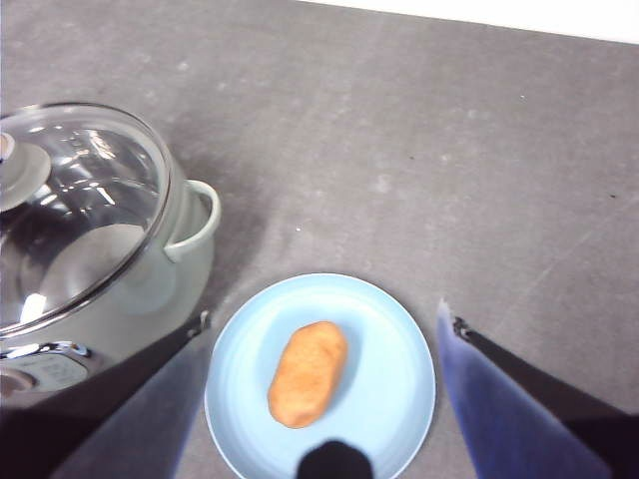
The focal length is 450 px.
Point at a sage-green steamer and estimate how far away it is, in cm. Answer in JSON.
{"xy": [178, 262], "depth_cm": 37.9}
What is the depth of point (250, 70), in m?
0.647
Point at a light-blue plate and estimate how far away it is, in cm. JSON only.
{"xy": [389, 399], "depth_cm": 39.5}
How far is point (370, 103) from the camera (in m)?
0.596
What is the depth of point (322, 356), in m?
0.366
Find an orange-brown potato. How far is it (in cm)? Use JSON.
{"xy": [307, 371], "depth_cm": 35.9}
